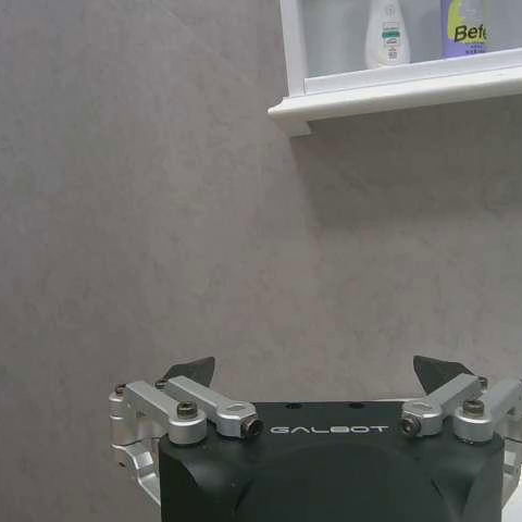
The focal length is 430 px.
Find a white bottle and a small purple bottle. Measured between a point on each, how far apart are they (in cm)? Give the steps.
White bottle: at (386, 37), depth ≈ 44.5 cm
Small purple bottle: at (463, 27), depth ≈ 43.3 cm
Offset across the image ≈ 7.7 cm
Depth offset = 44.5 − 43.3 = 1.2 cm
Distance = √(offset across the image² + depth offset²) = √(7.7² + 1.2²) = 7.8 cm
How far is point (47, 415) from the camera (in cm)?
66.5
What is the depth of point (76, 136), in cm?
59.0
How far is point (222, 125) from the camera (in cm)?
55.9
